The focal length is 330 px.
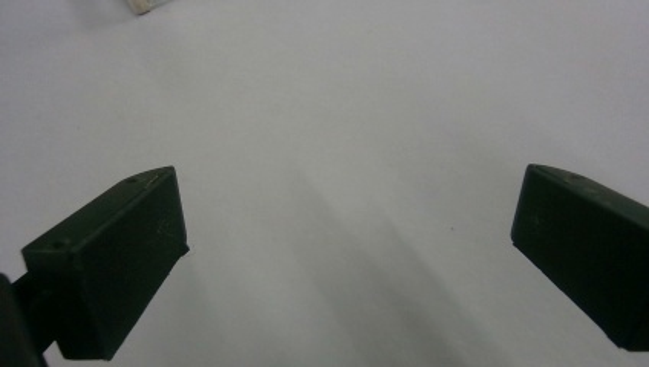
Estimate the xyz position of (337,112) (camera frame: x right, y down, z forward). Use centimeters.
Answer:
(0.7, -3.9, 18.4)

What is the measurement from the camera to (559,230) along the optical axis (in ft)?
0.250

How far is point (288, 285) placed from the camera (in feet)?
0.462

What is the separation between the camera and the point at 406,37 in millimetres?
209

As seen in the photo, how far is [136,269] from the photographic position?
0.069m

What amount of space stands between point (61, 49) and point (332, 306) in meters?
0.248

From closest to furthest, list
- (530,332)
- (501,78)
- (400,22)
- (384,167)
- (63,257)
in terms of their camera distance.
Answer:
(63,257) < (530,332) < (384,167) < (501,78) < (400,22)

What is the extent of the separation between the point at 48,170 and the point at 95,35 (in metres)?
0.110

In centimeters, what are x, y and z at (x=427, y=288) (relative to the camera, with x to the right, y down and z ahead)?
(4.3, 4.3, 13.6)

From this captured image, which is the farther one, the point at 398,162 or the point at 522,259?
the point at 398,162

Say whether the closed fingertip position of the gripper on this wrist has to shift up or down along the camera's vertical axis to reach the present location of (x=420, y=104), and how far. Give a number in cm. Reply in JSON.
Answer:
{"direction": "up", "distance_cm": 5.0}

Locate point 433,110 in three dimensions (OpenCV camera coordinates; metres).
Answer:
(0.060, -0.039, 0.180)

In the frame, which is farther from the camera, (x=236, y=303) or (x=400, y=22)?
(x=400, y=22)

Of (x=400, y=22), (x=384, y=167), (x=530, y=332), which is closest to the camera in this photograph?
(x=530, y=332)

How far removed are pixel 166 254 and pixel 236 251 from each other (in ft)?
0.238

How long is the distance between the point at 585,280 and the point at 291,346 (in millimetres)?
100

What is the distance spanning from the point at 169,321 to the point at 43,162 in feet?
0.396

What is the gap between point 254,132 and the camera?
181mm

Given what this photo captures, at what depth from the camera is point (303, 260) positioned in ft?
0.477

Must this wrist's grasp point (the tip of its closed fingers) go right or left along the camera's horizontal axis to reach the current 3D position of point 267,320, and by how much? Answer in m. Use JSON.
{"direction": "left", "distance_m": 0.032}

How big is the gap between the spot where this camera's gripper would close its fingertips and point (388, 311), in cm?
5.2

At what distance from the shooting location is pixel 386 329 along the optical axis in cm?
13.0

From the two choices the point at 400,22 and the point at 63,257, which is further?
the point at 400,22

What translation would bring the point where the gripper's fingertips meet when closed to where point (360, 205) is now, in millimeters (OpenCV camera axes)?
(8, 4, 44)

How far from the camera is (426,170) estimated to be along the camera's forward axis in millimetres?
163

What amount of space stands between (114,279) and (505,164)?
6.47 inches

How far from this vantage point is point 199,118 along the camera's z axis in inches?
7.40
